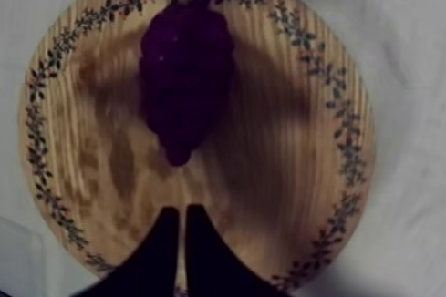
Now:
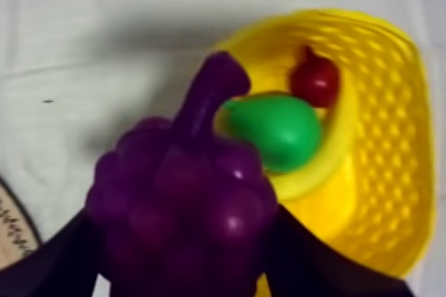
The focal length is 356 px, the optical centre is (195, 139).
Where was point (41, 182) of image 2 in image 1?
[400, 81]
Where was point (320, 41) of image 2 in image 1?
out of view
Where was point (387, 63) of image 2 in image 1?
out of view
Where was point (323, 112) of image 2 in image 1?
out of view
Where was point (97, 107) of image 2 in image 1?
out of view
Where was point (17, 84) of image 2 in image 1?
out of view
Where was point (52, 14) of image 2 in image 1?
out of view
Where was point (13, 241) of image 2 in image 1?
[336, 148]
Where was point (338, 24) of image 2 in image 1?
out of view
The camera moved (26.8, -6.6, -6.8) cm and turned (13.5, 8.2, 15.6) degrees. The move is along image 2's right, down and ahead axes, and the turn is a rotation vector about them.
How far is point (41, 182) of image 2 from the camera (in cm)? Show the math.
Match in image 1: (400, 81)
Lens distortion: too large to triangulate
Depth by eye ≈ 33.3 cm
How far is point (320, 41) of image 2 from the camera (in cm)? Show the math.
Match in image 1: out of view, so can't triangulate
Depth by eye ≈ 27.4 cm
